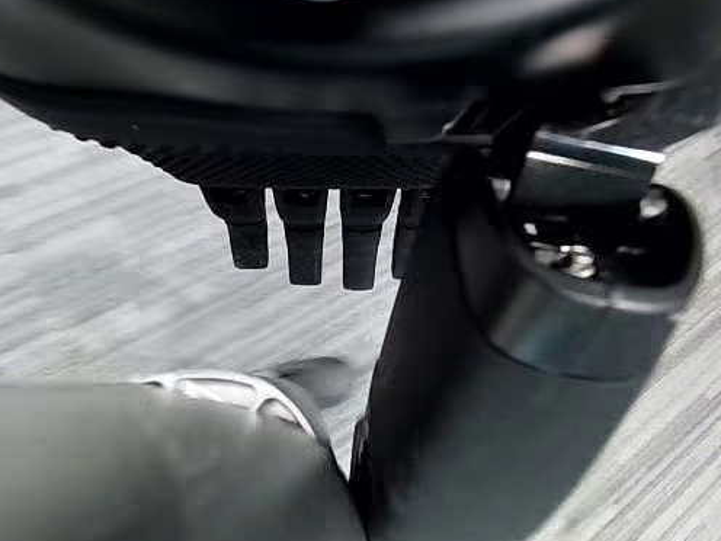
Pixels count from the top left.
The spot at <372, 512> lies at roughly 0.092 meters from the camera.
The distance from the camera to the spot at <426, 239> is 0.064 meters.
The estimated distance from the spot at <666, 522> to the spot at <426, 239> is 0.876 meters.
The depth of the spot at <666, 522> is 0.696 meters.
From the viewpoint of this photo, the spot at <172, 255> is 0.546 meters away.
The estimated depth of the spot at <698, 329> from the camera is 0.771 meters.
Of the pair the spot at <64, 188> and the spot at <313, 183>, the one farther out is the spot at <64, 188>.
The spot at <313, 183> and the spot at <64, 188> are 0.571 meters apart.
